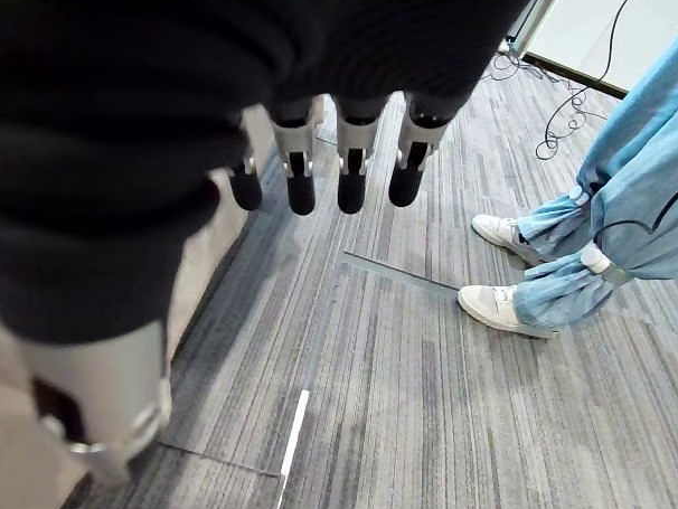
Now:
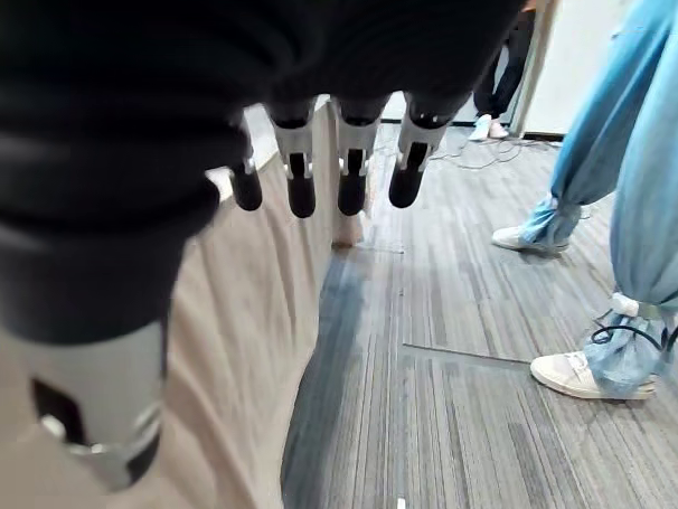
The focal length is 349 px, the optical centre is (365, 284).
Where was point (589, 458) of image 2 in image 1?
on the gripper
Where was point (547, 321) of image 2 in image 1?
on the gripper
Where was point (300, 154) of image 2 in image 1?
on the gripper
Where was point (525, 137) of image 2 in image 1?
on the gripper
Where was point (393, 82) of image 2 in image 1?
on the gripper
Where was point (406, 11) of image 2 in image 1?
on the gripper
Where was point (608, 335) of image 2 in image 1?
on the gripper
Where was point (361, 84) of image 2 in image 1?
on the gripper
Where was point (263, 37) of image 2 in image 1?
on the gripper
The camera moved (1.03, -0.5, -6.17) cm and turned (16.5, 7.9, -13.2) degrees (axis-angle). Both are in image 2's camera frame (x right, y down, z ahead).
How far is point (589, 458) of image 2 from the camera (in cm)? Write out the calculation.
In image 1: it moves with the camera, so can't triangulate
Depth: about 9.0 cm
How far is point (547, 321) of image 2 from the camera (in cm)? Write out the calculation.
In image 1: it moves with the camera, so can't triangulate
Depth: about 7.9 cm
